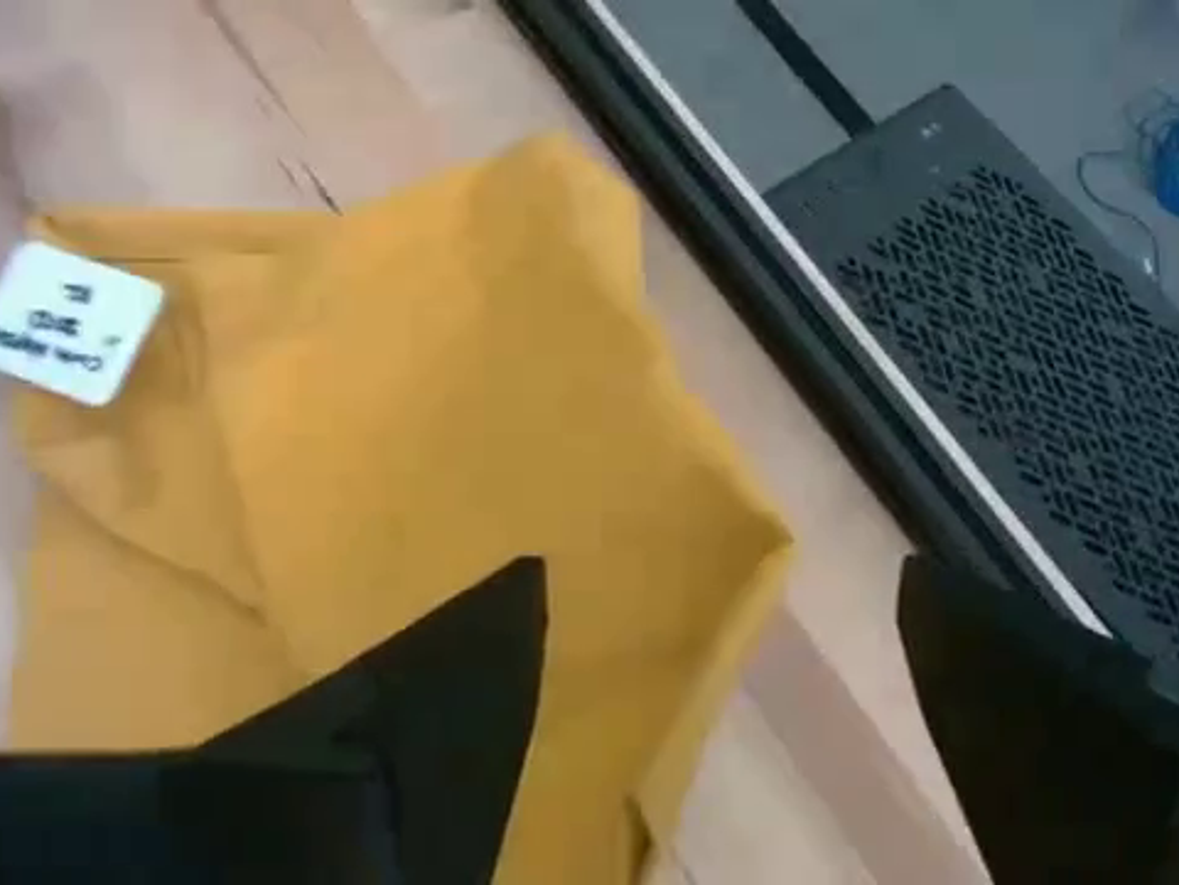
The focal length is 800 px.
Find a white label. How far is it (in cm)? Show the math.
Location: (65, 323)
Opposite edges: (39, 385), (89, 259)
Size in the image = √((89 - 39)² + (385 - 259)²) = 136 px
Physical size ≈ 3.6 cm
Depth = focal length · physical size / size in the image = 800 · 3.6 / 136 = 21.2 cm
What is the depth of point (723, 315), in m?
0.29
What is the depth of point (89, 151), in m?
0.25
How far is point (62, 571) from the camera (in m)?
0.20
